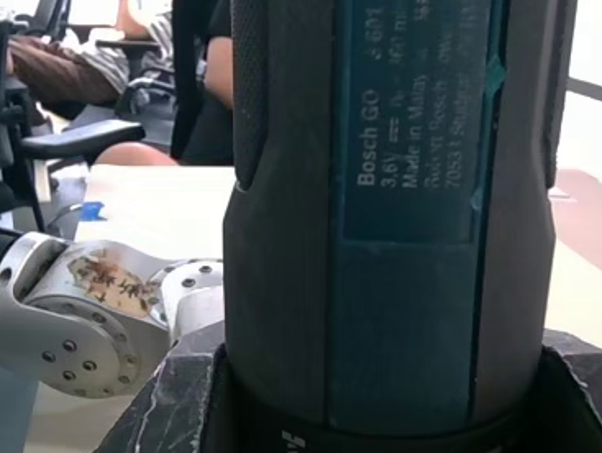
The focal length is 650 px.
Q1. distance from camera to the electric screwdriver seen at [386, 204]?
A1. around 6 centimetres

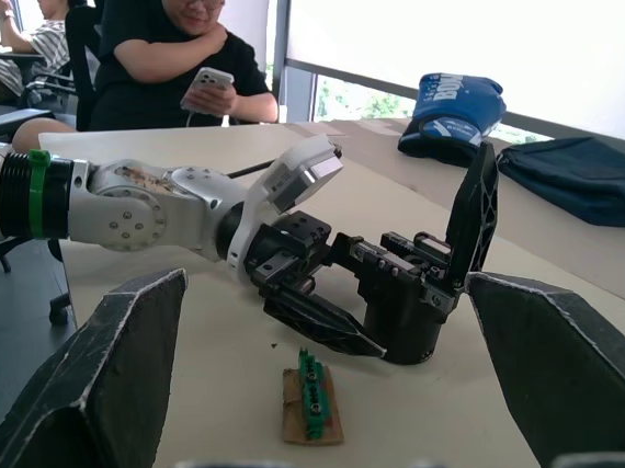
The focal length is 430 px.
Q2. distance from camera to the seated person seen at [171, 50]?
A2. around 112 centimetres

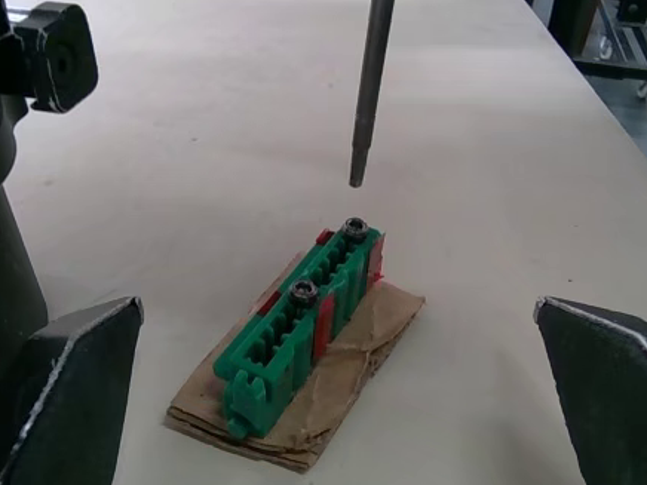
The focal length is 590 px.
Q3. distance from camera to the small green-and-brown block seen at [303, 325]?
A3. around 10 centimetres

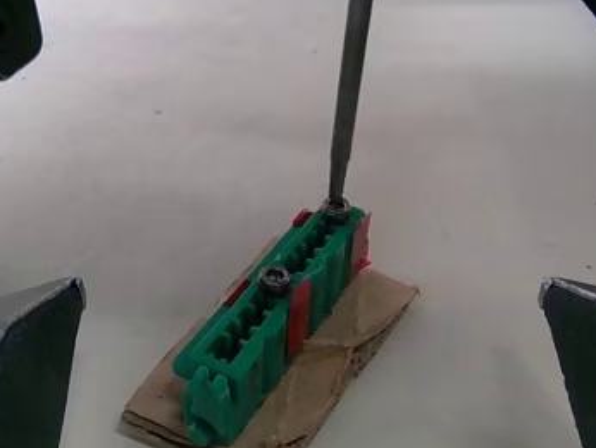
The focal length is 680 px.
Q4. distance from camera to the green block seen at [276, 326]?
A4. around 10 centimetres

